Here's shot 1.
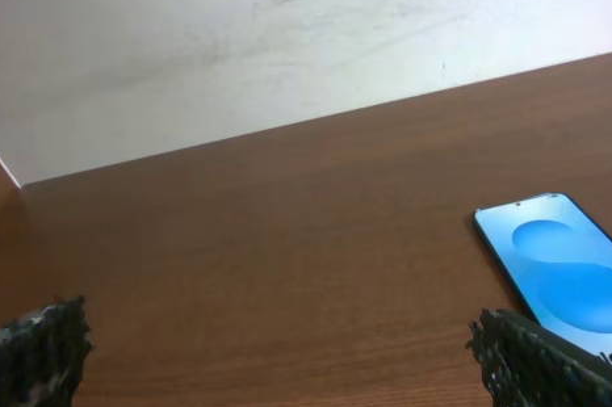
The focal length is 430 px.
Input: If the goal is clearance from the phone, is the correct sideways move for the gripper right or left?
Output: left
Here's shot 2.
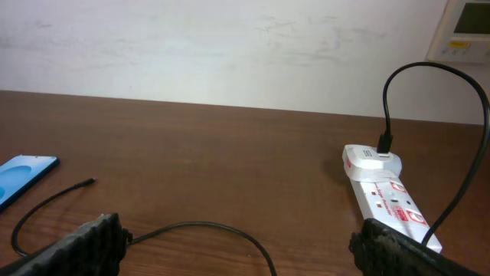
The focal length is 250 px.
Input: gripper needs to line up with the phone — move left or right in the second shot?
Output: left
